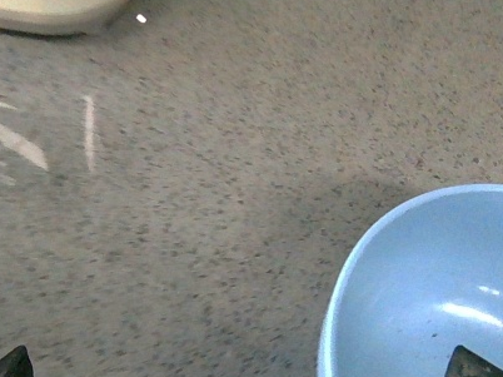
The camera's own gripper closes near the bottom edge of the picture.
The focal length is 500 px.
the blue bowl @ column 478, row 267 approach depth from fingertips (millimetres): 80
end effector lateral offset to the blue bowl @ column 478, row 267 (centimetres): right 10
